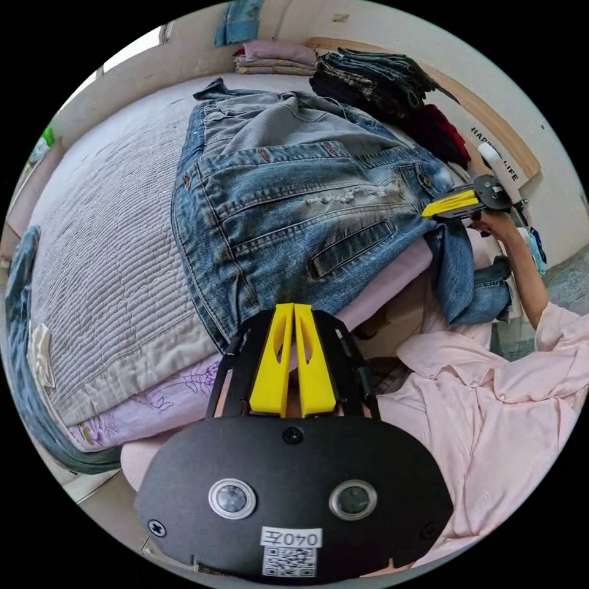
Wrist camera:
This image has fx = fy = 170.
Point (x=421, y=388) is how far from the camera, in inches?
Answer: Roughly 8.1in.
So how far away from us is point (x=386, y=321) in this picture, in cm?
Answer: Close to 60.3cm.
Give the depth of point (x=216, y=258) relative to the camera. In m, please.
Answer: 0.156m.
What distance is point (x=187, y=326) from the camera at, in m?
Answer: Around 0.152m.
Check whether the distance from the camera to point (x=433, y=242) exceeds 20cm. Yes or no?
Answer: yes
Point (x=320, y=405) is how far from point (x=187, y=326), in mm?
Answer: roughly 152mm
